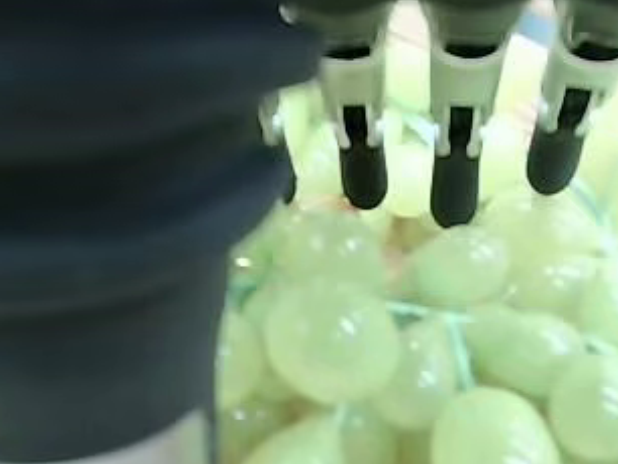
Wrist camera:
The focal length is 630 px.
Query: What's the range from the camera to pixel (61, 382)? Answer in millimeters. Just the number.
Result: 54
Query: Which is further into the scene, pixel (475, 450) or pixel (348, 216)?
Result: pixel (348, 216)
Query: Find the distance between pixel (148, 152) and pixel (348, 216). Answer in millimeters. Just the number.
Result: 128
